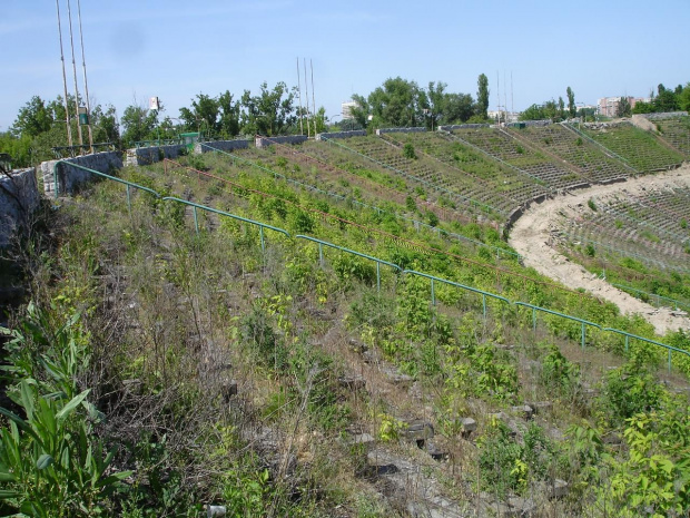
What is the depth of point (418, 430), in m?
6.38
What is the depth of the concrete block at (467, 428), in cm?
680.9
